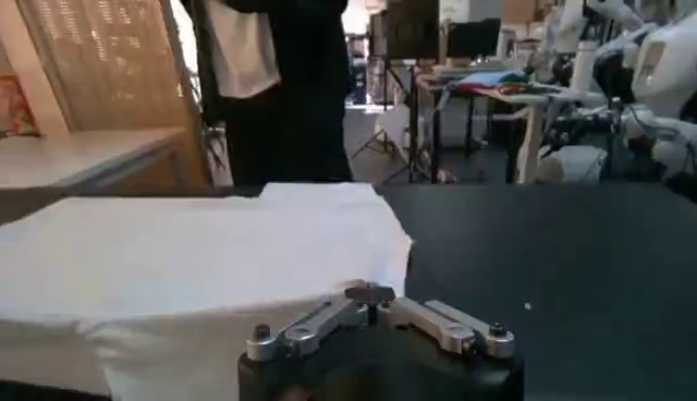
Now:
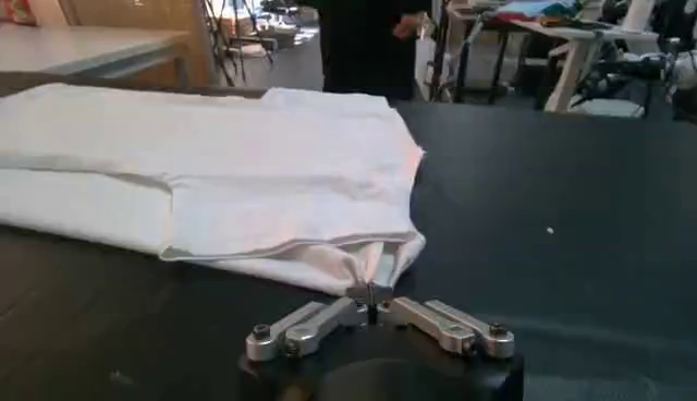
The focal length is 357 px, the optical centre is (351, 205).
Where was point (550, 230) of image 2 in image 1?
[528, 306]
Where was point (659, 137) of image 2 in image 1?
[615, 199]
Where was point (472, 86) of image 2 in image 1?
[447, 144]
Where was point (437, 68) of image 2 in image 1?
[413, 131]
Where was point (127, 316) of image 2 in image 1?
out of view
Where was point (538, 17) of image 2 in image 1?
[496, 86]
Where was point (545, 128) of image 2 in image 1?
[517, 199]
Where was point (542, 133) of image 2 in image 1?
[514, 205]
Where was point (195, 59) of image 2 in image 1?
[188, 152]
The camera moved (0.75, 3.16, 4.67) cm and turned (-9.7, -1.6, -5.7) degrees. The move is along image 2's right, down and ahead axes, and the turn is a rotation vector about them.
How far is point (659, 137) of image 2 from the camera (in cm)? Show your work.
Match in image 1: (615, 199)
Lens distortion: small
Corrected for the turn = (615, 199) rotated by (9.7, 1.6, 5.7) degrees = (636, 165)
Shift in y = 165 - 137 = 28 px
Pixels from centre = 165 - 205 = -40 px
Depth = (focal length * move down - pixels from centre * move ahead) / shift = (357 * 3.16 - (-40) * 4.67) / 28 = (1128.12 - (-186.8)) / 28 = 1314.92 / 28 = 47.0 cm
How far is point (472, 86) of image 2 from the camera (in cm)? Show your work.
Match in image 1: (447, 144)
Lens distortion: small
Corrected for the turn = (447, 144) rotated by (9.7, 1.6, 5.7) degrees = (471, 90)
Shift in y = 90 - 86 = 4 px, too small to triangulate
Estimated depth ~ 354.7 cm
